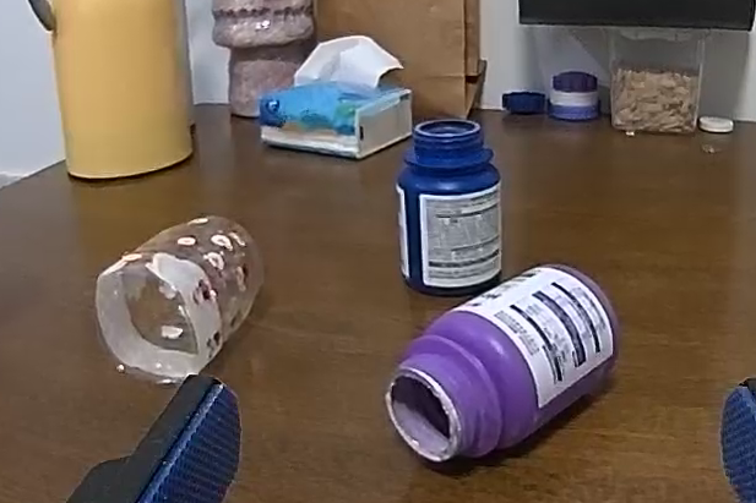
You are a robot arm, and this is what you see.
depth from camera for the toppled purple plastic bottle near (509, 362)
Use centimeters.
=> 29.1 centimeters
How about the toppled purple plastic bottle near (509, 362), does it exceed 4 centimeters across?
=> yep
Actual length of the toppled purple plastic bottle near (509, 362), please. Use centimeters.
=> 11.0 centimeters
